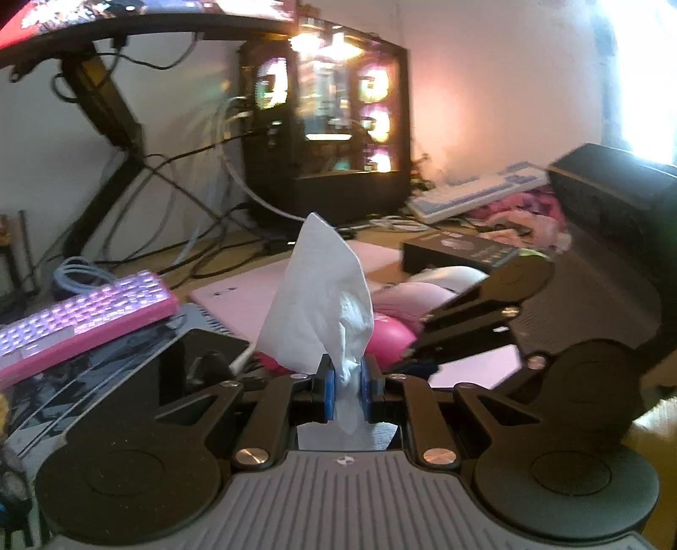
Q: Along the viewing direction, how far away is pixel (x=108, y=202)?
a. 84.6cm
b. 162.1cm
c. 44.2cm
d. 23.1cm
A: c
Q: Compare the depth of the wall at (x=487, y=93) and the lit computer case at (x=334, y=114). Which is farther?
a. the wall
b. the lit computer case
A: a
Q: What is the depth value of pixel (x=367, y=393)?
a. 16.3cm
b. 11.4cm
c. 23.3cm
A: b
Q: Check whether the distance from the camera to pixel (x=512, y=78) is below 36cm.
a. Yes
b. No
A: b
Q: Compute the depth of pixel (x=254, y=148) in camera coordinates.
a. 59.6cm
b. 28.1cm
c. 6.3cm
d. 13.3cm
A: a
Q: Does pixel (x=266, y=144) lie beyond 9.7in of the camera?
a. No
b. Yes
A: b
